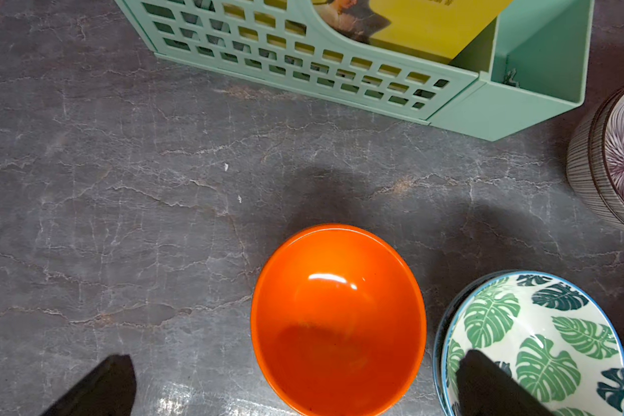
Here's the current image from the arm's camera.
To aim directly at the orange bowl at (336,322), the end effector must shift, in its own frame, down.
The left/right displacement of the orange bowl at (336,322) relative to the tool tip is 3.2 cm to the right.
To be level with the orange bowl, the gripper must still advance 11.9 cm.
